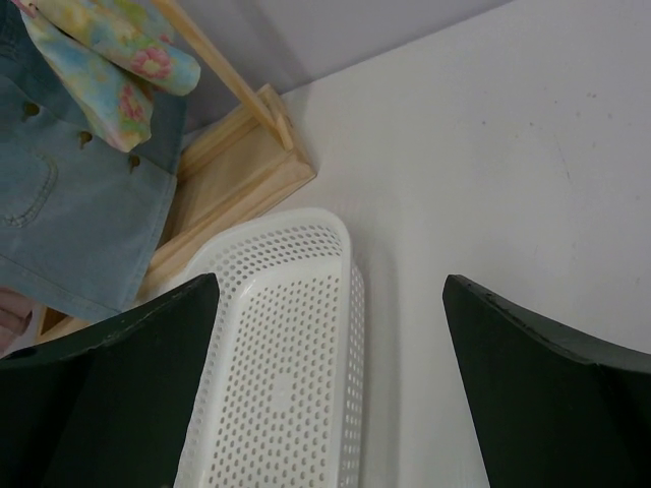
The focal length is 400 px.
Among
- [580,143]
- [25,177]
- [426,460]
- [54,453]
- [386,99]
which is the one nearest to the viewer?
[54,453]

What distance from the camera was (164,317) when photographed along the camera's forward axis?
104mm

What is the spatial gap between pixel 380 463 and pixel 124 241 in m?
0.461

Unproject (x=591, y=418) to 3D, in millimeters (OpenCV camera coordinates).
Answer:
(44, 28, 69)

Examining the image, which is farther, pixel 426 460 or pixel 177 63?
pixel 177 63

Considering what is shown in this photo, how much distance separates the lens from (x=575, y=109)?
0.428m

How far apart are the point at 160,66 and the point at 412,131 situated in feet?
1.036

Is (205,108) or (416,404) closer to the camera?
(416,404)

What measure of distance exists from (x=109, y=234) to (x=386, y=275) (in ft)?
1.299

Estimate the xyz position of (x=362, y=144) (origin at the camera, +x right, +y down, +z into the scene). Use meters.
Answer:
(0.043, -0.154, 0.564)

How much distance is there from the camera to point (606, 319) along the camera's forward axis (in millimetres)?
316

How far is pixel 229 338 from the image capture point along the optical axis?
502 millimetres

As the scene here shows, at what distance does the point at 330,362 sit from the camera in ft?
1.374

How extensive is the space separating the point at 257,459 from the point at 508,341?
14.67 inches

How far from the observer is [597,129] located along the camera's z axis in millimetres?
403

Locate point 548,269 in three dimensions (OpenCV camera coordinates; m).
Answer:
(0.192, 0.013, 0.357)

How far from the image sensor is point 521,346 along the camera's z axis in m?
0.093

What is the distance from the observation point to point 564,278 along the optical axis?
34.7 cm

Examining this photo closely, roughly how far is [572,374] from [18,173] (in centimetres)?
59.6

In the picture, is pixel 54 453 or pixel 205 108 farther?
pixel 205 108

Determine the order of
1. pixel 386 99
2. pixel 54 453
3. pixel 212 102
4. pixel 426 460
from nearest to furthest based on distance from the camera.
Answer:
pixel 54 453 < pixel 426 460 < pixel 386 99 < pixel 212 102

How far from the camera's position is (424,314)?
39.3 centimetres

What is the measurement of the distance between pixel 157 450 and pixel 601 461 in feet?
0.311
